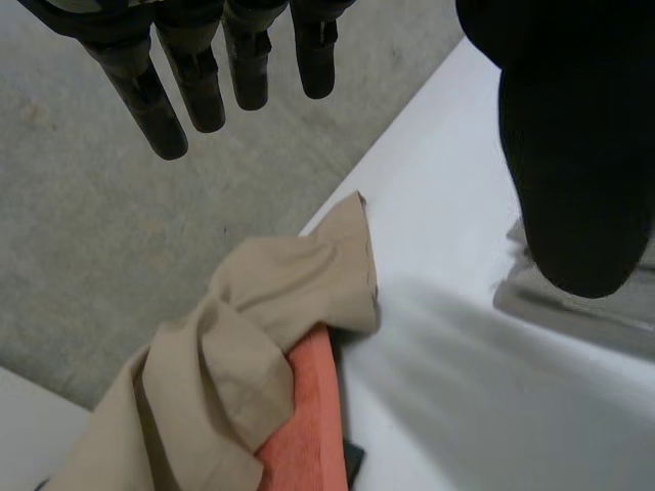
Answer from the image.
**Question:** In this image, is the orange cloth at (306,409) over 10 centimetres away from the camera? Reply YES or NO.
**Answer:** YES

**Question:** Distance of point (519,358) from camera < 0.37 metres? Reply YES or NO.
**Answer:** YES

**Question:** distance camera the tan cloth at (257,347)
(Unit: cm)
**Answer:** I'd say 29.9 centimetres.

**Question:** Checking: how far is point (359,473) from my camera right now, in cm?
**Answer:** The depth is 25.3 centimetres.

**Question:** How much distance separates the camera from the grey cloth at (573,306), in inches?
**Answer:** Its depth is about 8.9 inches.

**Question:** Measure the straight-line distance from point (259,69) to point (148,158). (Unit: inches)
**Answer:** That's roughly 21.3 inches.

